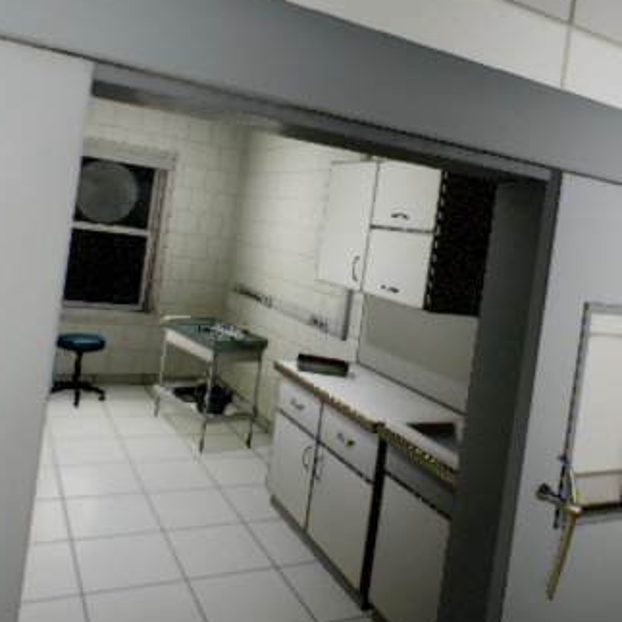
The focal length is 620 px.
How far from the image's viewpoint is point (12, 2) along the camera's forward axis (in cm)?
110

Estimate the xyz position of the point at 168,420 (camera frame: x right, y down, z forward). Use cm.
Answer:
(-125, 92, 561)

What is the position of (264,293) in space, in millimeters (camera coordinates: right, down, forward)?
(-439, -202, 5914)

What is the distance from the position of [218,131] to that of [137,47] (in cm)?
546

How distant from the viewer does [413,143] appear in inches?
65.6

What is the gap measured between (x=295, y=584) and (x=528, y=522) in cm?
173

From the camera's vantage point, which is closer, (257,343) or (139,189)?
(257,343)

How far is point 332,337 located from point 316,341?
247mm

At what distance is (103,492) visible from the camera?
4.12 m

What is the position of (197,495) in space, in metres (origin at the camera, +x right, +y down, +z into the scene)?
(-0.75, 1.18, 4.26)

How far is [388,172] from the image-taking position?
345 cm

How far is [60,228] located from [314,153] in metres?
4.16

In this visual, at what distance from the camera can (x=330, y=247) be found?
158 inches

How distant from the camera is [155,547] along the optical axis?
141 inches

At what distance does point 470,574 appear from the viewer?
2.20 metres

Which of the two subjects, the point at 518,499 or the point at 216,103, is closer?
the point at 216,103

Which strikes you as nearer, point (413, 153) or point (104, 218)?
point (413, 153)

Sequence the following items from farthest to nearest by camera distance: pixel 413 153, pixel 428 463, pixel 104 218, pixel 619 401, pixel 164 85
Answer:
pixel 104 218
pixel 428 463
pixel 619 401
pixel 413 153
pixel 164 85

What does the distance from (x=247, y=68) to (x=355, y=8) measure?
44cm

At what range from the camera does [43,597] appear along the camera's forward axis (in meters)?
3.03

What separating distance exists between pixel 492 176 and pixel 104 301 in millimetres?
5188

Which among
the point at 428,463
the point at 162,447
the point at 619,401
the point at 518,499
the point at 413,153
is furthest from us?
the point at 162,447

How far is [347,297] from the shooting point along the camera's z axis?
4506mm
